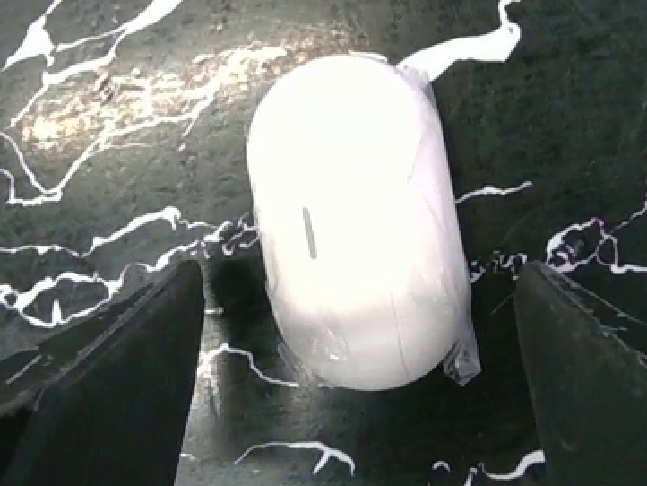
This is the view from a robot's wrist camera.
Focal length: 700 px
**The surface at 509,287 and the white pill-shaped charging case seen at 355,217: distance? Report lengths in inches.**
Best guess: 1.6 inches.

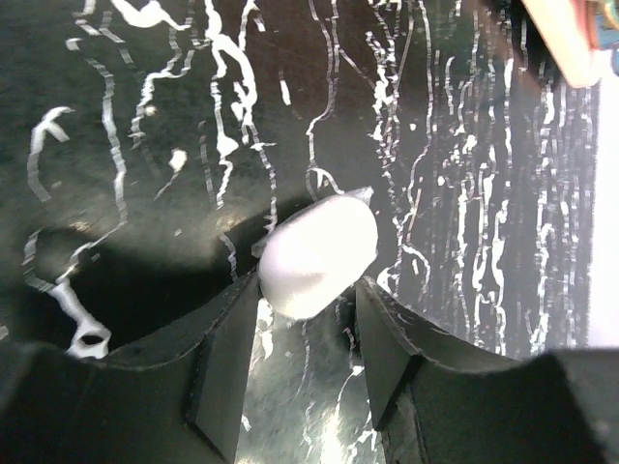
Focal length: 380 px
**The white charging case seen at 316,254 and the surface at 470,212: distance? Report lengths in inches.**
Best guess: 7.8 inches.

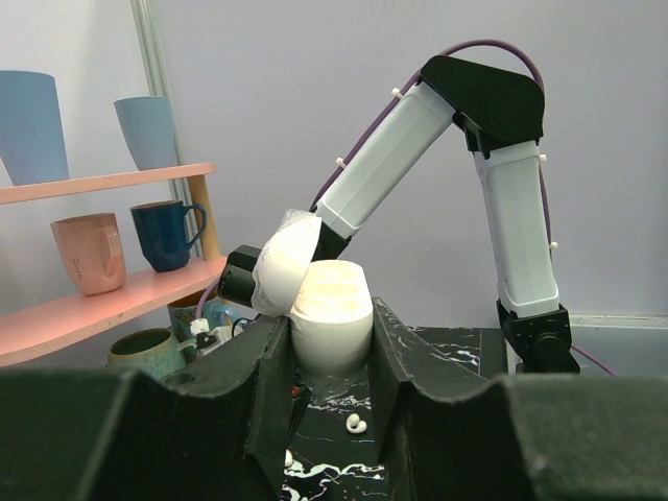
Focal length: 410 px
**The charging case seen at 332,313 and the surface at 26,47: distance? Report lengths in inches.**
Best guess: 33.4 inches.

